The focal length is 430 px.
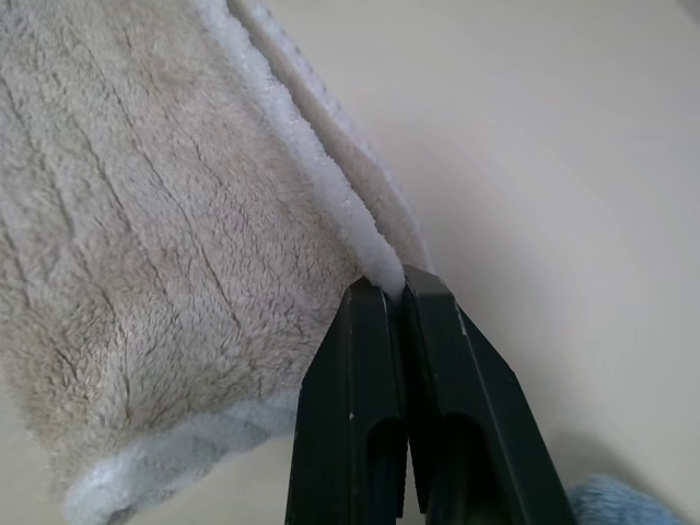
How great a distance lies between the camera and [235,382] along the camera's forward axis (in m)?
0.086

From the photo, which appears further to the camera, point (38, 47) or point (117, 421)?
point (38, 47)

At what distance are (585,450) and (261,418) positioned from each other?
4.79 inches

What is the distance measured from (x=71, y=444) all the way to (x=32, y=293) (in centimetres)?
3.1

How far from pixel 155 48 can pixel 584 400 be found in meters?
0.181

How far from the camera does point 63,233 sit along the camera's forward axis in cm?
9.2

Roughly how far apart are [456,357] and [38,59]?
12.2cm

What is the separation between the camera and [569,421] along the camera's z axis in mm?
151

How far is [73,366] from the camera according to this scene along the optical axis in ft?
0.275

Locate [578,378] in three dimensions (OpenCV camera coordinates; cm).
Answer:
(8.8, 4.4, 16.1)

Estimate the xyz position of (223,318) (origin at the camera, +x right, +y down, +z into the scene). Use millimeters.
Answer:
(-25, 12, 90)

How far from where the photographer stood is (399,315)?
78 mm

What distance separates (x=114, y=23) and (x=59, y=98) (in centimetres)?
2.8

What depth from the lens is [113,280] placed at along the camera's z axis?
90 millimetres

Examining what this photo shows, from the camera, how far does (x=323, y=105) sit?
11.2 centimetres

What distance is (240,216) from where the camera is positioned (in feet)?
0.329

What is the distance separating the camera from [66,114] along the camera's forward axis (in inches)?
4.08

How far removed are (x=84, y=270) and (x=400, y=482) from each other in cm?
7.5

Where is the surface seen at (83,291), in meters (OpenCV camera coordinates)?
(-0.054, 0.006, 0.088)
